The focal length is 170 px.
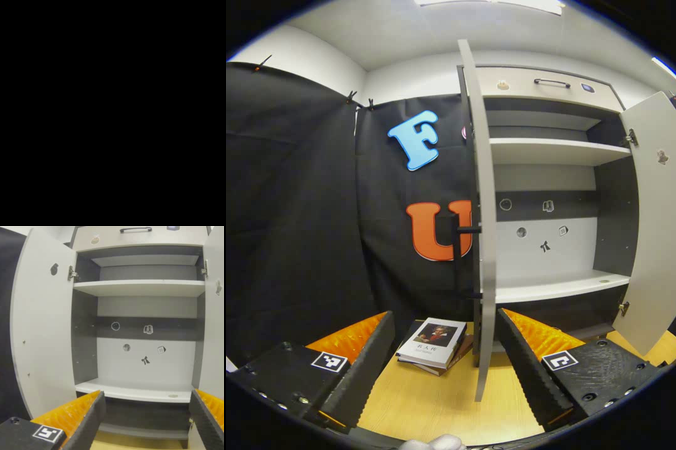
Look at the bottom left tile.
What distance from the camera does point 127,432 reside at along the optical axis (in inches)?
24.80

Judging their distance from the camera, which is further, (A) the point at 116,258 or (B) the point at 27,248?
(A) the point at 116,258

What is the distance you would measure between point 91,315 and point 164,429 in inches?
28.23

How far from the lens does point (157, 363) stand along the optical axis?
85.0cm

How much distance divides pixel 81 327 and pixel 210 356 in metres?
0.54

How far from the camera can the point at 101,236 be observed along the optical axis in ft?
1.72

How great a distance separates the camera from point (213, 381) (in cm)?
35.2

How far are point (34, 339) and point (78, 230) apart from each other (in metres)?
0.53

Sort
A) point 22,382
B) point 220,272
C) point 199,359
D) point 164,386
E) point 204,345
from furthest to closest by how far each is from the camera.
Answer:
point 164,386, point 199,359, point 204,345, point 22,382, point 220,272

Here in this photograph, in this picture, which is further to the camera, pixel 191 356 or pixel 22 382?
pixel 191 356

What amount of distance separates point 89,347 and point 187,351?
50.9 cm

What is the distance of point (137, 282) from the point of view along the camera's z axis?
1.670 feet

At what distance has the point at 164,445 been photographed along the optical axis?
2.030 ft

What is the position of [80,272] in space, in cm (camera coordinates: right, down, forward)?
(-14.5, -31.2, 64.2)

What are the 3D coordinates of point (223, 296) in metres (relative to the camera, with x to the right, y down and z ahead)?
(0.246, -0.106, 0.294)

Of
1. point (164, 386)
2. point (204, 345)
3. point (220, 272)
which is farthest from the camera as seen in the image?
point (164, 386)

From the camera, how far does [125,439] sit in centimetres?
70.0

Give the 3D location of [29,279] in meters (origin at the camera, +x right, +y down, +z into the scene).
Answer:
(-0.225, -0.165, 0.366)

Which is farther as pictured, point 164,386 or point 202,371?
point 164,386

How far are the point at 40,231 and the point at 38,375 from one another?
0.46 meters

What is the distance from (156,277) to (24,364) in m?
0.73

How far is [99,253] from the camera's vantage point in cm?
59.5

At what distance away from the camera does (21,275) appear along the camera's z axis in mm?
335
